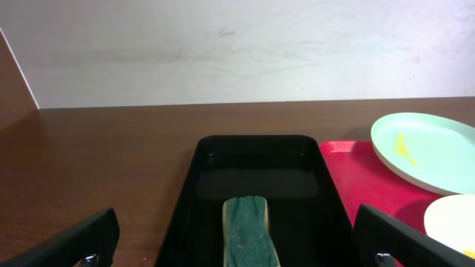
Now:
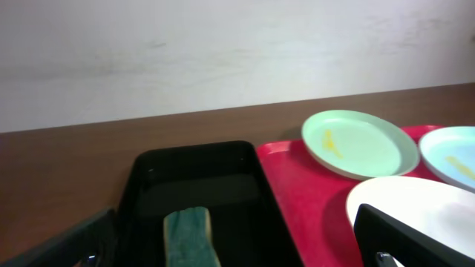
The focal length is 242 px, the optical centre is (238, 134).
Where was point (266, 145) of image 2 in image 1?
[329, 143]
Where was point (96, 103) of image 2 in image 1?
[164, 87]
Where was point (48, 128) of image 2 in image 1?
[122, 107]
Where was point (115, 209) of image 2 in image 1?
[179, 187]
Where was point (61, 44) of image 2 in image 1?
[140, 31]
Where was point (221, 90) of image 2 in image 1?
[283, 83]
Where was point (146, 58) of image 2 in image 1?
[213, 47]
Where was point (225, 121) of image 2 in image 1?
[284, 114]
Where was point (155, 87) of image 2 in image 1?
[218, 75]
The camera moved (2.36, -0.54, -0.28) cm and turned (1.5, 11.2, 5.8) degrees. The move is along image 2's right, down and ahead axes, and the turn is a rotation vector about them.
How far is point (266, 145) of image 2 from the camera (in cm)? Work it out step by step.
In image 1: (329, 143)
Lens distortion: small
Corrected for the turn = (329, 143) rotated by (-1.5, -11.2, -5.8) degrees = (279, 142)
Disparity in x = 279 - 266 = 13 px
Pixels from centre = 279 - 238 = 41 px
Depth = (focal length * move right - pixels from centre * move ahead) / disparity = (242 * 2.36 - 41 * (-0.28)) / 13 = (571.12 - (-11.48)) / 13 = 582.6 / 13 = 44.8 cm
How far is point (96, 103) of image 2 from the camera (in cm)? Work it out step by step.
In image 1: (164, 87)
Lens distortion: small
Corrected for the turn = (164, 87) rotated by (-1.5, -11.2, -5.8) degrees = (104, 101)
Disparity in x = 104 - 96 = 8 px, too small to triangulate
Depth ≈ 57.2 cm
